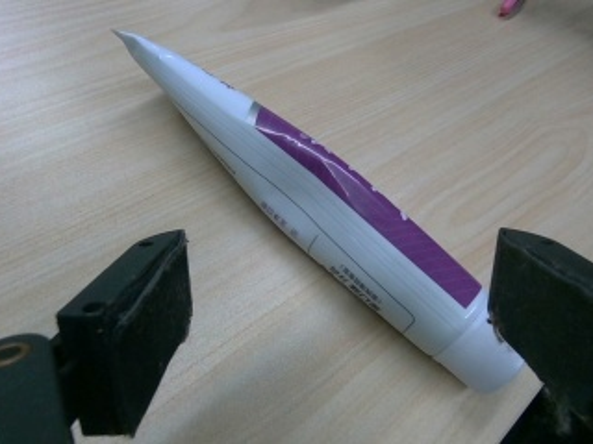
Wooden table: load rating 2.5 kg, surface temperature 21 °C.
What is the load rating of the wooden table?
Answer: 2.5 kg
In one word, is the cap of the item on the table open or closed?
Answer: Closed
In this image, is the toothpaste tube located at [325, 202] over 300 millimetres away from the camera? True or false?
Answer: False
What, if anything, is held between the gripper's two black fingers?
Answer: Nothing is gripped; the fingers are apart with the tube lying on the surface between and beyond them.
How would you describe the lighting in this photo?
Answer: The lighting is soft and rather dim, with darker areas toward the edges.
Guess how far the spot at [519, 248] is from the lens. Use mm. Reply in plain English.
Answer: Somewhere near 83 millimetres.
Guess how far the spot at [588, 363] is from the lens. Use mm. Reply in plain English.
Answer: Looks like 65 millimetres.
